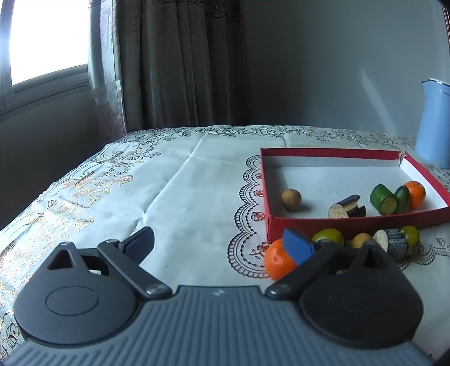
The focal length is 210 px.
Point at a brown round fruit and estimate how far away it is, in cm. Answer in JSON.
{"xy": [291, 199], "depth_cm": 24.0}
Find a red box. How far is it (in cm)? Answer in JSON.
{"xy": [337, 224], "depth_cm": 17.7}
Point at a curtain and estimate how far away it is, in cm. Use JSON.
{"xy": [174, 65], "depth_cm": 75.1}
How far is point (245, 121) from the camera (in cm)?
133.2
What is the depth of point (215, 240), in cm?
21.9
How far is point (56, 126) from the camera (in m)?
0.586
